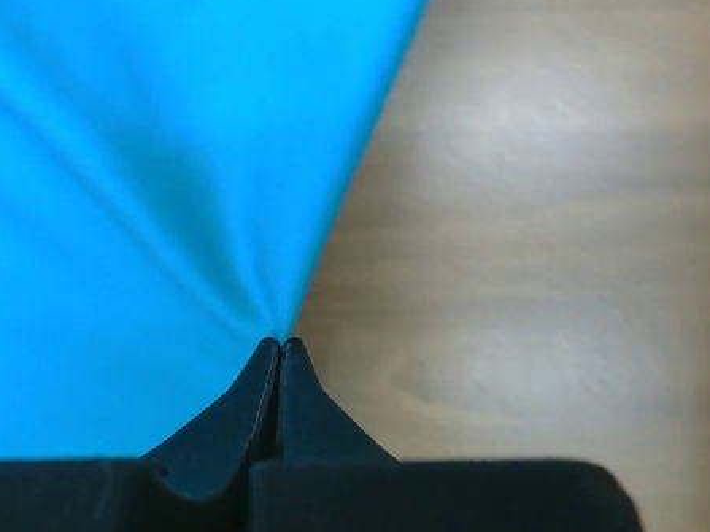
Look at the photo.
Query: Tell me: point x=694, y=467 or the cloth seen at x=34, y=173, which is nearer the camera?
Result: The cloth seen at x=34, y=173
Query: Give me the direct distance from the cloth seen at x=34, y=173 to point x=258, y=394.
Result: 13.6 cm
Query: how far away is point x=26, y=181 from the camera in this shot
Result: 19.6 cm
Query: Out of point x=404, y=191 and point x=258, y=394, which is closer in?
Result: Point x=258, y=394
